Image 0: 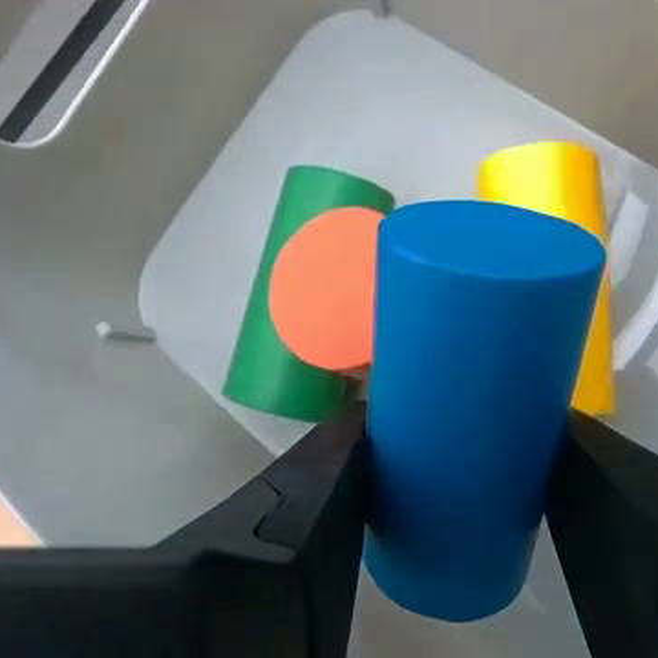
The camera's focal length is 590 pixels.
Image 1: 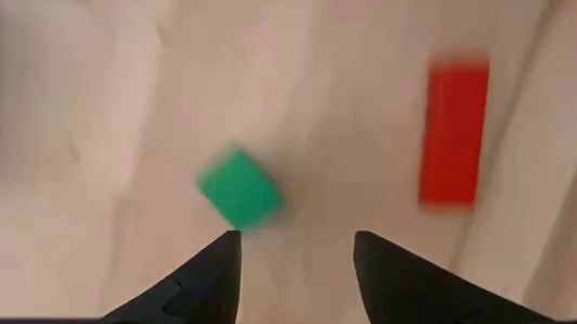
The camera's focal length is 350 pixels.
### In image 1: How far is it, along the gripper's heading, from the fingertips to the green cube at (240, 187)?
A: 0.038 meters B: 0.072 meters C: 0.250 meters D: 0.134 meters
B

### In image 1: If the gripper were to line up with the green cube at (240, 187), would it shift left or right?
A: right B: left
B

